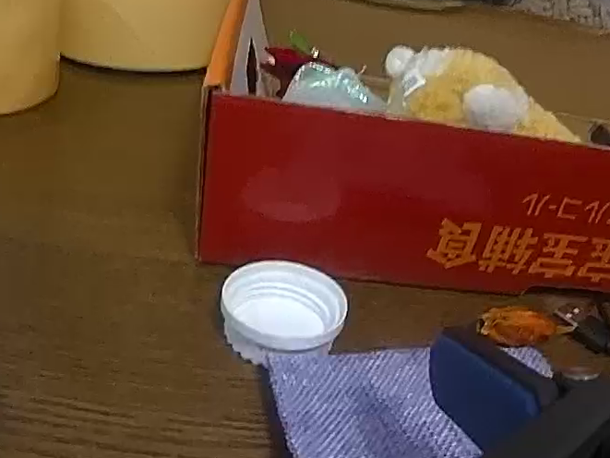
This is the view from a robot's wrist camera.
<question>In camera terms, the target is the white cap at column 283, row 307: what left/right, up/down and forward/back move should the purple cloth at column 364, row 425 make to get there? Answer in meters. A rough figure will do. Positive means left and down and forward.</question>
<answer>(+0.02, -0.03, +0.04)</answer>
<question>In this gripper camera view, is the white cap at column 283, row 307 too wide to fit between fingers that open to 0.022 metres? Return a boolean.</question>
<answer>true</answer>
